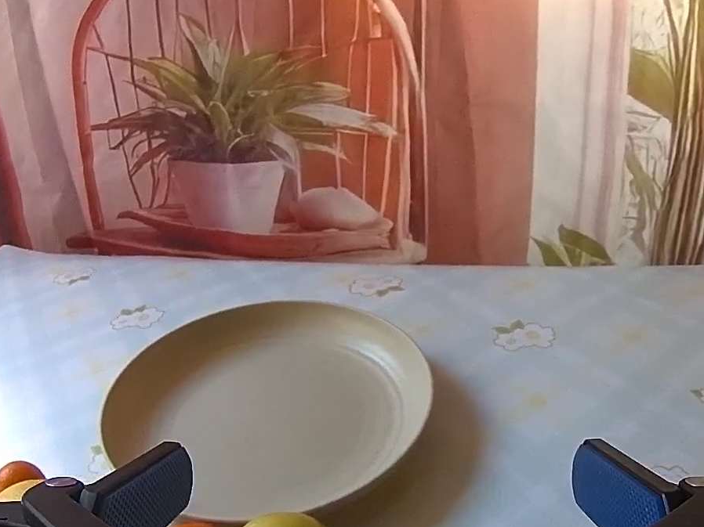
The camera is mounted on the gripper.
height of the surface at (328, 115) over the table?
113 mm
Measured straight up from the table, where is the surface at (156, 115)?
125 mm
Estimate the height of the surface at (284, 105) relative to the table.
125 mm
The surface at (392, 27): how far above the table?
200 mm
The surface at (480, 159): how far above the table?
63 mm
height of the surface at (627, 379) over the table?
0 mm
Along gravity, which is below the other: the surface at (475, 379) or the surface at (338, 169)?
The surface at (475, 379)
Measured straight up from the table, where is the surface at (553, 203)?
18 mm
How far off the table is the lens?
235 mm
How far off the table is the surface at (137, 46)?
207 mm
